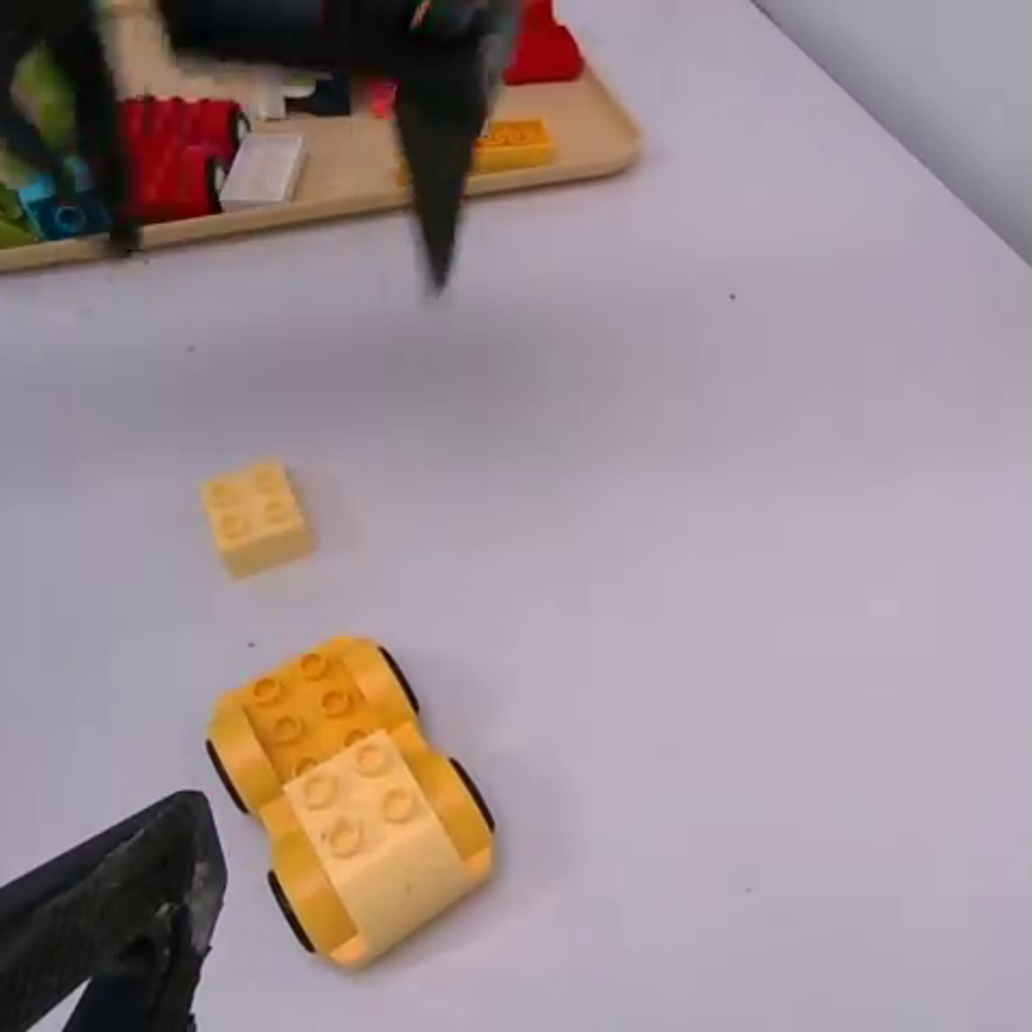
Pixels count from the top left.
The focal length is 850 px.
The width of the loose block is 0.03 m.
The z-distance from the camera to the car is 0.23 m.
